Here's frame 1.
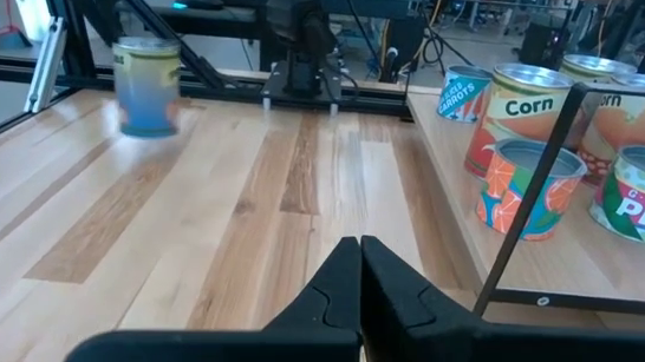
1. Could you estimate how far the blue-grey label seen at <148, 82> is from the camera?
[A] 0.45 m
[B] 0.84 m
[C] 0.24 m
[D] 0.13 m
[A]
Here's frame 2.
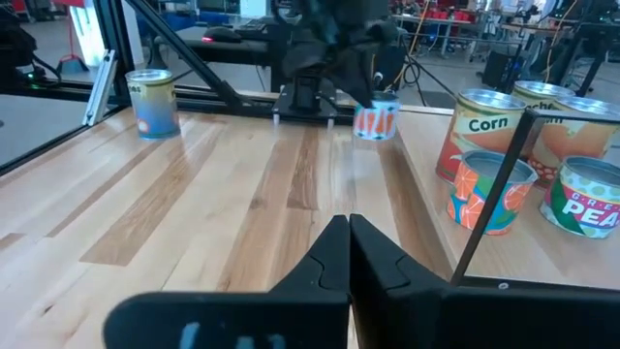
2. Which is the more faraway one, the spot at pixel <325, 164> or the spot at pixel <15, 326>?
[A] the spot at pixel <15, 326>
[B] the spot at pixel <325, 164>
[B]
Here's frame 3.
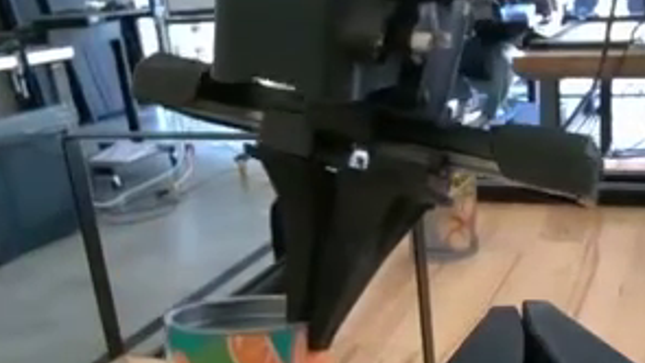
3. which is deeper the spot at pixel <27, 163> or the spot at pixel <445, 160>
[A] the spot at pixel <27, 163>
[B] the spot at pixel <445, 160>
[A]
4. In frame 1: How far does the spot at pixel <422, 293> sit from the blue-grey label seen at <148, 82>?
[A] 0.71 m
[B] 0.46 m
[B]
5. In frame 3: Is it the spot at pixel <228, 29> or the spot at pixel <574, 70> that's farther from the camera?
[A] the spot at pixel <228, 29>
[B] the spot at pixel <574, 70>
[B]
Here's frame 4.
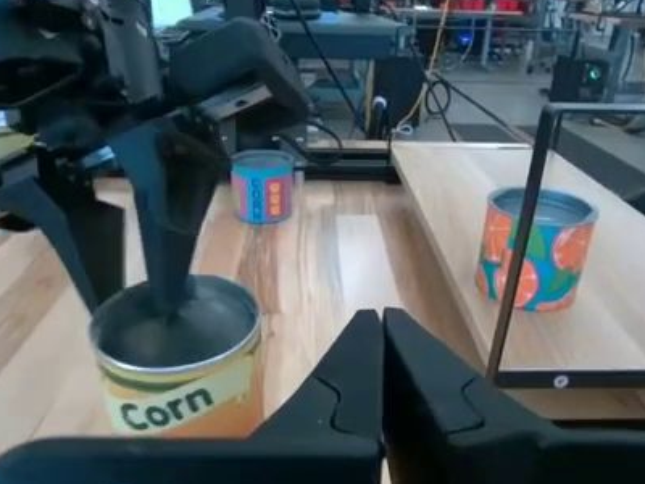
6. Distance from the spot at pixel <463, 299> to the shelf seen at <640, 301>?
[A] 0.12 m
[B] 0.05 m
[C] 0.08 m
[A]
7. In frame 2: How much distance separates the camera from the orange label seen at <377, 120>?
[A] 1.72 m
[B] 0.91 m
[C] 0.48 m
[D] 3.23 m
[C]
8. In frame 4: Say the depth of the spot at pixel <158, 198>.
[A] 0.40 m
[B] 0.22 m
[B]
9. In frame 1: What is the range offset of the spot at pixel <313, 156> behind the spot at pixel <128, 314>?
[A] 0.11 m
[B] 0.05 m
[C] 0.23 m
[C]
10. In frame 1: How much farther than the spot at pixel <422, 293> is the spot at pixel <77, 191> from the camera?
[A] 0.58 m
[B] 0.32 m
[B]
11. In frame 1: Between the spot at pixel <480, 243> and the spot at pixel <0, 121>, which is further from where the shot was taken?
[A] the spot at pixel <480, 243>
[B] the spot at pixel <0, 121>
[B]
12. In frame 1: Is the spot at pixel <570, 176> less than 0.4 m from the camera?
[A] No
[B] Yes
[B]
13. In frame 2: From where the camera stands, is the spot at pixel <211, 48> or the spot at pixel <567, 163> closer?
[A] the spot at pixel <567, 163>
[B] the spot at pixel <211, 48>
[A]
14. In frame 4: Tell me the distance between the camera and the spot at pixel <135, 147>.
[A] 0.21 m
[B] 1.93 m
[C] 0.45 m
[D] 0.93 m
[A]
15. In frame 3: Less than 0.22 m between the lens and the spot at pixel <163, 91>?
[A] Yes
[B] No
[B]
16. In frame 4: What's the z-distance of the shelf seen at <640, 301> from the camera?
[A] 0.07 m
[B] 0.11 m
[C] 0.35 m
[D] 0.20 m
[C]
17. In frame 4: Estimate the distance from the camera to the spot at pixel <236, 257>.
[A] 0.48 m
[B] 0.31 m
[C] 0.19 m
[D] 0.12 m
[A]
